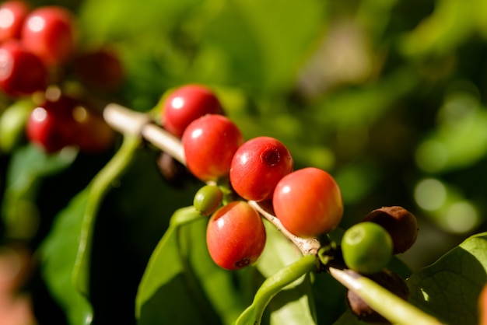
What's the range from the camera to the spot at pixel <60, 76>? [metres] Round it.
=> Around 0.24 meters.
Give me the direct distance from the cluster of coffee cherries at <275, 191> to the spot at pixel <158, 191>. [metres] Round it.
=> Around 0.08 meters.
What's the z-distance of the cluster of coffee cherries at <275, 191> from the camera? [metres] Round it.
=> Around 0.17 meters.
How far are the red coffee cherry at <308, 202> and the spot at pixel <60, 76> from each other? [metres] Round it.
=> Around 0.11 meters.
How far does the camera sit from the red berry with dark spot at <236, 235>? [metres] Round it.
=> Around 0.17 meters.
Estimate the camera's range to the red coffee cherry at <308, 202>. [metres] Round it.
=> Around 0.16 meters.
